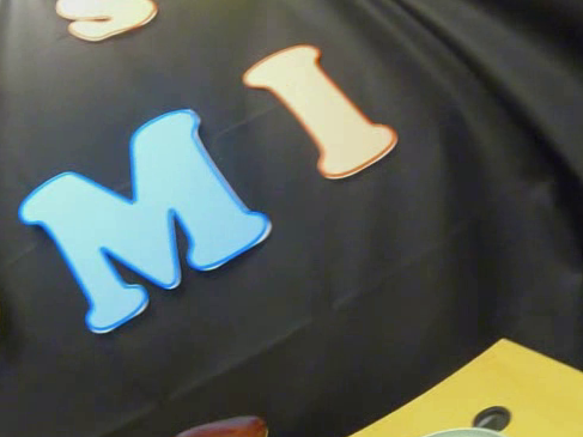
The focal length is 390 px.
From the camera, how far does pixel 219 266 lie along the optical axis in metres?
0.589

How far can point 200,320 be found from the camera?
564 millimetres

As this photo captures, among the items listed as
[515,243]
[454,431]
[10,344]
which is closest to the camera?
[454,431]

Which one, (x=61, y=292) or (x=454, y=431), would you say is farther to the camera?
(x=61, y=292)

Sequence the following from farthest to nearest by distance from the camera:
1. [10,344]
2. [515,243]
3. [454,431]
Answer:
[515,243]
[10,344]
[454,431]

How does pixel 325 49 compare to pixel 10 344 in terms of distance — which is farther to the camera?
pixel 325 49

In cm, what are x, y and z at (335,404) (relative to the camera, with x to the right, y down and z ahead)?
(9.0, 34.1, 57.4)

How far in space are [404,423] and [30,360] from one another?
0.602 meters

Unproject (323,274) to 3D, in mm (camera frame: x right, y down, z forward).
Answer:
(53, 100, 615)

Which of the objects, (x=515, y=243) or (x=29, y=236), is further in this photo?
(x=515, y=243)

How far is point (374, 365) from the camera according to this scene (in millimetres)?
597

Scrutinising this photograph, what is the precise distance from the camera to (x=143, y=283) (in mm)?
560

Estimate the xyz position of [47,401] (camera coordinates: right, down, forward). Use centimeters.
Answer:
(-39.3, 33.3, 46.9)

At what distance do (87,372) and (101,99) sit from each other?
1.793 ft

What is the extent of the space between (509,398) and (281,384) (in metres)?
0.361

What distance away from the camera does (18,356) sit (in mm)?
474

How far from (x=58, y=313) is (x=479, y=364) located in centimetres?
68.4

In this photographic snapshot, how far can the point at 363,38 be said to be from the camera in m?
0.748

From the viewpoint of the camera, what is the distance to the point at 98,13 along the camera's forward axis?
667mm

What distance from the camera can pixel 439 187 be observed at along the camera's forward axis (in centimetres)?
67.9

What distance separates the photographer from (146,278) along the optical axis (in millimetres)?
563

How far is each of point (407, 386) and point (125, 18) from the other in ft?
3.236

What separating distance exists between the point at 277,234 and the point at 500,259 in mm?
436
